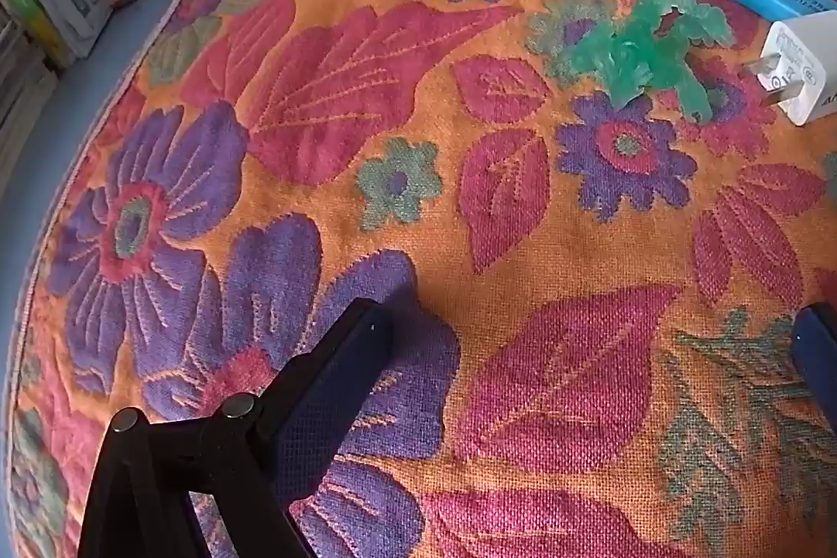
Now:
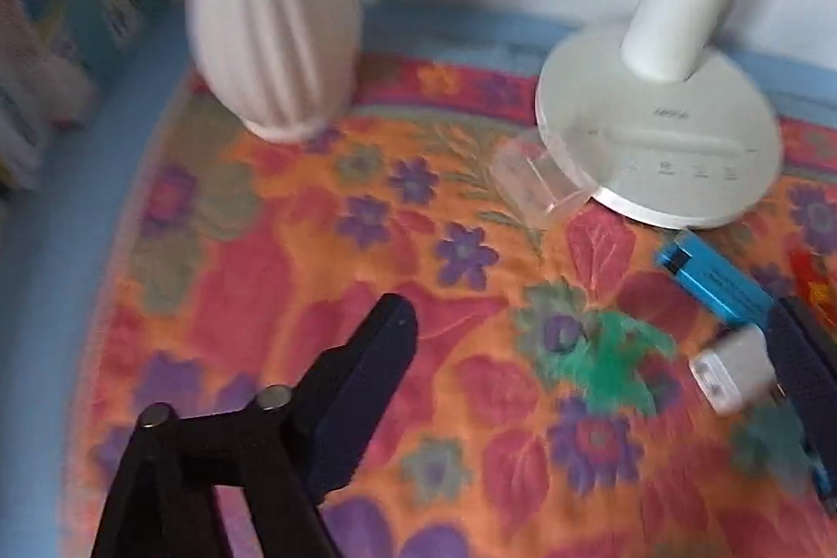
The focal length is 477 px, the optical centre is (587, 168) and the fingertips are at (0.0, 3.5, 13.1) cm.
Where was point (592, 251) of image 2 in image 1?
out of view
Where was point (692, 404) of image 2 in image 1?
[765, 120]
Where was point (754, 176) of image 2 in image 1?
out of view
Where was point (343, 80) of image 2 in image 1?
out of view
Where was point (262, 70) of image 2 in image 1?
out of view
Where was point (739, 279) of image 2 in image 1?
out of view
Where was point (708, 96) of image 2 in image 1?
out of view
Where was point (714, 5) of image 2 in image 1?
out of view
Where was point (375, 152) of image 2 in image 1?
out of view
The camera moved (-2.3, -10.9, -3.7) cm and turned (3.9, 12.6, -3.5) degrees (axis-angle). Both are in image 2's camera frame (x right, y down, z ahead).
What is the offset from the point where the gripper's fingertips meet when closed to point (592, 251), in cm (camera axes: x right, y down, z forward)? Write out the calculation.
Match in image 1: out of view, so can't triangulate
Depth by eye ≈ 22.7 cm
Right of the camera = (x − centre x) × depth / focal length = (592 − 587) × 22.7 / 477 = 0.2 cm
Down from the camera = (y − centre y) × depth / focal length = (251 − 168) × 22.7 / 477 = 3.9 cm
Offset = (right, down, depth) − fingertips = (0.2, 3.9, 22.7) − (0.0, 3.5, 13.1) = (0.2, 0.4, 9.6) cm
Between the fingers? no
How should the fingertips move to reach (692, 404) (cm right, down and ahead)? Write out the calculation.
Match in image 1: (765, 120)
Lens distortion: too large to triangulate
Depth by eye ≈ 19.0 cm
Right of the camera ≈ 4.7 cm
Down from the camera ≈ 10.5 cm
Offset = (right, down, depth) − fingertips = (4.7, 10.5, 19.0) − (0.0, 3.5, 13.1) = (4.7, 7.0, 5.9) cm
Between the fingers? no
